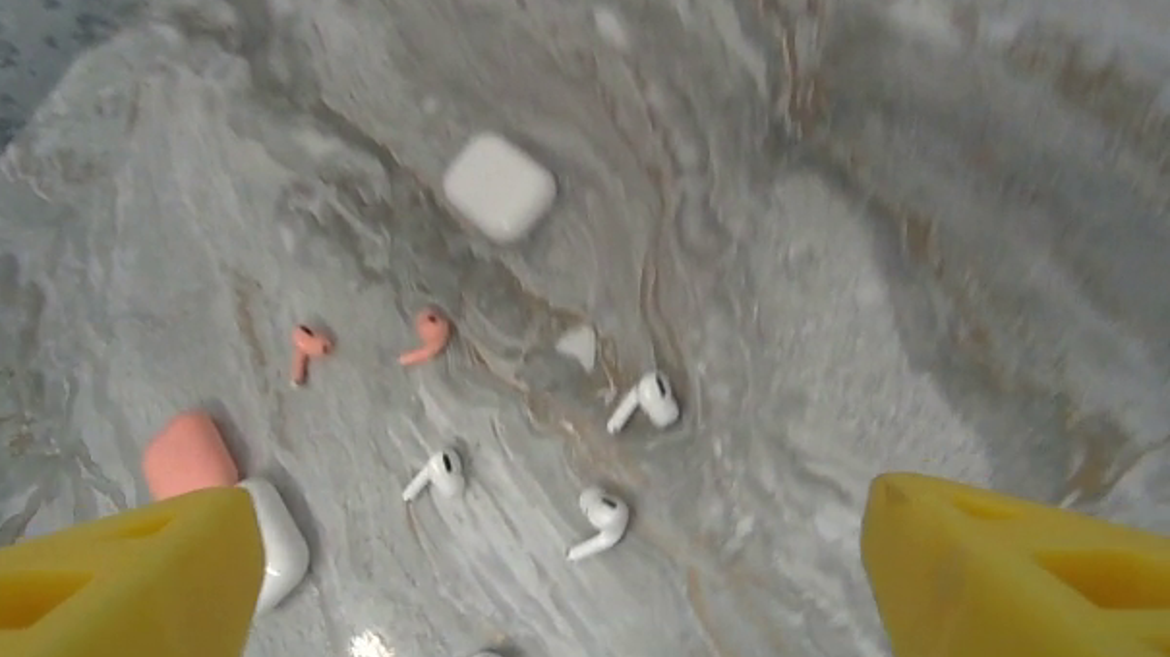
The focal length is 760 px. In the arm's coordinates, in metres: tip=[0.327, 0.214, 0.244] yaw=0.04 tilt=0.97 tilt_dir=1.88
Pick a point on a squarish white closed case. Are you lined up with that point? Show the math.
Squarish white closed case: at (499, 186)
Going straight down, the gripper lands at: (784, 580)
Gap right in the picture ≈ -0.109 m
Gap up in the picture ≈ 0.182 m
Picture right, in the arm's axes = (cos(yaw), sin(yaw)) = (cos(0.04), sin(0.04)) = (0.999, 0.040)
Picture up, in the arm's axes = (-sin(yaw), cos(yaw)) = (-0.040, 0.999)
Move = gap right × picture right + gap up × picture up = -0.109 × (0.999, 0.040) + 0.182 × (-0.040, 0.999) = (-0.116, 0.177) m
Goal = tip + move = (0.327, 0.214) + (-0.116, 0.177) = (0.211, 0.391) m
Distance to move = √((-0.116)² + 0.177²) = 0.212 m
Lined up (within 0.02 m)? 0.212 ≥ 0.02, so no
